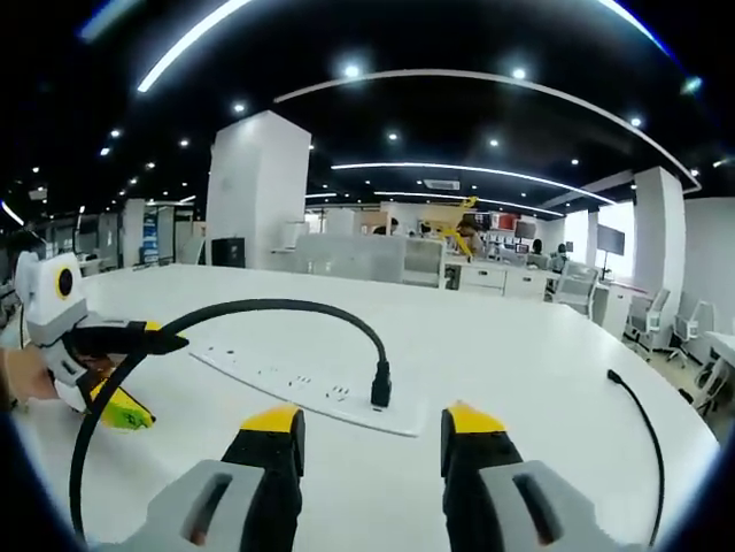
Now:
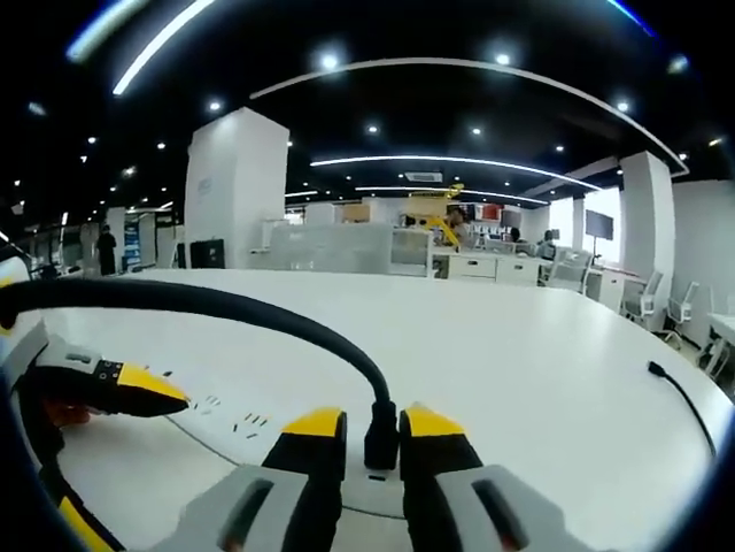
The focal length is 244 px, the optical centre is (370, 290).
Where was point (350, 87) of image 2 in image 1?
[372, 96]
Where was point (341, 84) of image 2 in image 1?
[363, 92]
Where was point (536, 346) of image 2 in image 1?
[508, 348]
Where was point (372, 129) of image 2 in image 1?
[392, 136]
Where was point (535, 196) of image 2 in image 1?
[551, 207]
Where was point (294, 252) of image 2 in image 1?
[313, 254]
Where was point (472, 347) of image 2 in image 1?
[455, 344]
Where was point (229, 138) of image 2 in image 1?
[252, 139]
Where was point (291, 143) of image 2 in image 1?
[312, 146]
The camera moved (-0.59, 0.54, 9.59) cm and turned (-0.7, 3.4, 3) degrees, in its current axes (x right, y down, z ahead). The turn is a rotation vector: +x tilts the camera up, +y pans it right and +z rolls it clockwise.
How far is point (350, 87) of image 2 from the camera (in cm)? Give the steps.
Same point in image 1: (372, 96)
Lens distortion: too large to triangulate
Estimated depth ≈ 219.0 cm
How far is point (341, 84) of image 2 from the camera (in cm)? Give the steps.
Same point in image 1: (363, 92)
Lens distortion: too large to triangulate
Estimated depth ≈ 210.9 cm
